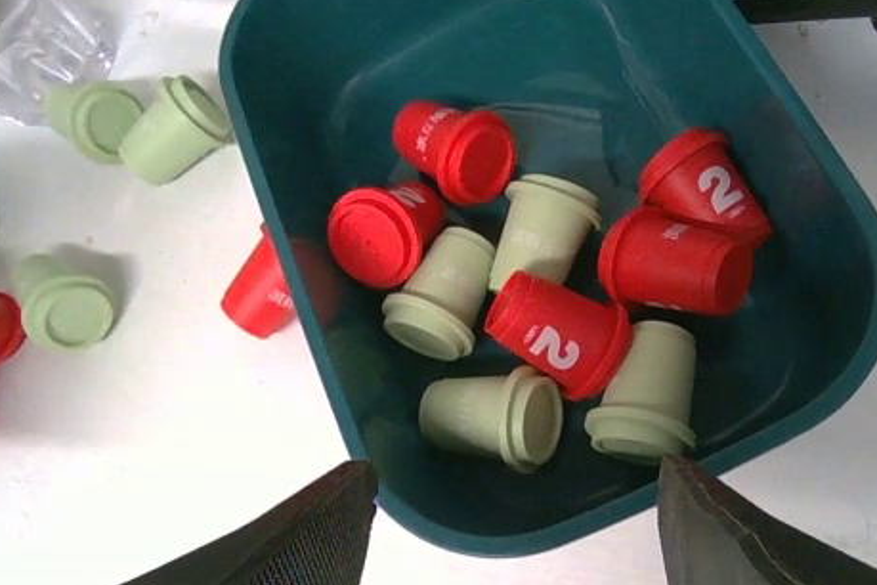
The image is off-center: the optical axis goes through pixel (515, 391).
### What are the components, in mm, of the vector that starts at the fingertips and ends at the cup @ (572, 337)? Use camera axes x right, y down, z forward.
(24, -35, 95)

